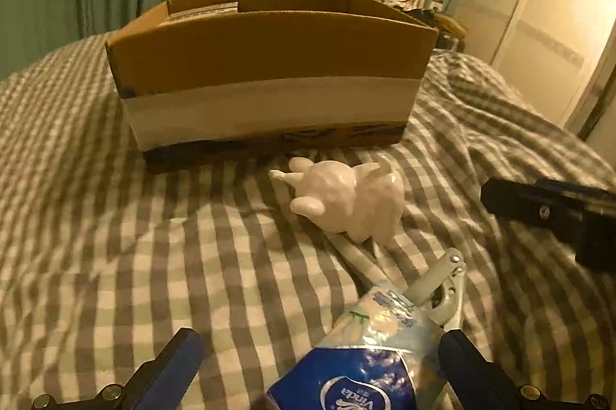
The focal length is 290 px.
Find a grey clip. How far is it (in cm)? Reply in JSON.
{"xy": [439, 290], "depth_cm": 15.2}
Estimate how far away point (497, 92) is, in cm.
34.0
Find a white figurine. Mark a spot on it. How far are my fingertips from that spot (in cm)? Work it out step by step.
Where the fingertips would meet: pixel (319, 323), depth ≈ 13.1 cm
White figurine: pixel (350, 201), depth ≈ 15.9 cm
Forward = object depth - fingertip depth = 15.9 - 13.1 = 2.8 cm
Right of the fingertips ≈ 1.7 cm
Down from the fingertips ≈ -6.1 cm
Straight-line distance = sqrt(forward^2 + right^2 + down^2) = sqrt(2.8^2 + 1.7^2 + (-6.1)^2) = 6.9 cm
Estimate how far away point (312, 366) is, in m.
0.099
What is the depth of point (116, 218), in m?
0.147
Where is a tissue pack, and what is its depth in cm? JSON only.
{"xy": [359, 388], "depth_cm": 9.2}
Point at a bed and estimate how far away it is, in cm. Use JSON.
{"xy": [73, 219], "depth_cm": 14.2}
